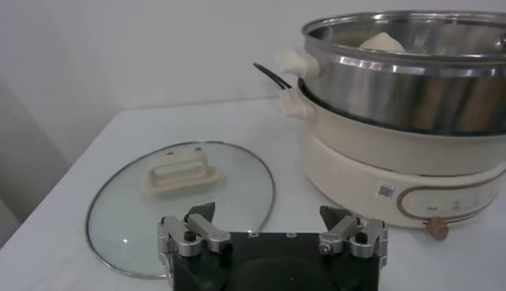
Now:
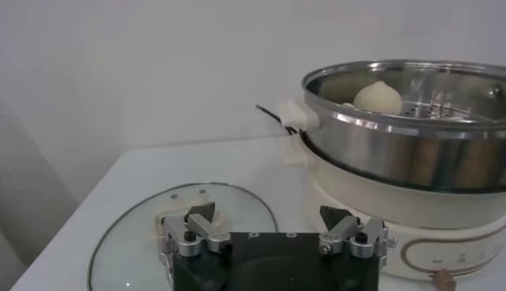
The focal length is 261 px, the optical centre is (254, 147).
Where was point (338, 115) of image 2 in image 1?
[341, 59]
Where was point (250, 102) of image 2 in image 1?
[246, 61]
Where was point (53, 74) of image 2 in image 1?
[36, 27]
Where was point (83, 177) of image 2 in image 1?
[76, 140]
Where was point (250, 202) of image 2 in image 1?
[246, 159]
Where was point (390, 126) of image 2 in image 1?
[394, 66]
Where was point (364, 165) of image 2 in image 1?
[365, 111]
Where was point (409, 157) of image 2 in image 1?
[412, 99]
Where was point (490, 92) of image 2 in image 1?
[498, 43]
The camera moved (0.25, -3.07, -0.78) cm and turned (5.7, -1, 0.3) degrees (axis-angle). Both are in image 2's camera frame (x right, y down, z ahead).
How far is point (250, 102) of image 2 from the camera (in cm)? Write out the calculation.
In image 1: (246, 61)
Lens distortion: small
Corrected for the turn = (246, 61) rotated by (-5.7, 1, -0.3) degrees = (250, 89)
Shift in y = 89 − 102 = -13 px
Pixels from centre = 89 − 147 = -58 px
Depth = (focal length × move down − pixels from centre × move ahead) ÷ shift = (261 × (-3.07) − (-58) × (-0.78)) ÷ (-13) = (-801.27 − 45.24) ÷ (-13) = -846.51 ÷ (-13) = 65.1 cm
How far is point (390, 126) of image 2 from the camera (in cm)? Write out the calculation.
In image 1: (394, 66)
Lens distortion: small
Corrected for the turn = (394, 66) rotated by (-5.7, 1, -0.3) degrees = (396, 92)
Shift in y = 92 − 126 = -34 px
Pixels from centre = 92 − 147 = -55 px
Depth = (focal length × move down − pixels from centre × move ahead) ÷ shift = (261 × (-3.07) − (-55) × (-0.78)) ÷ (-34) = (-801.27 − 42.9) ÷ (-34) = -844.17 ÷ (-34) = 24.8 cm
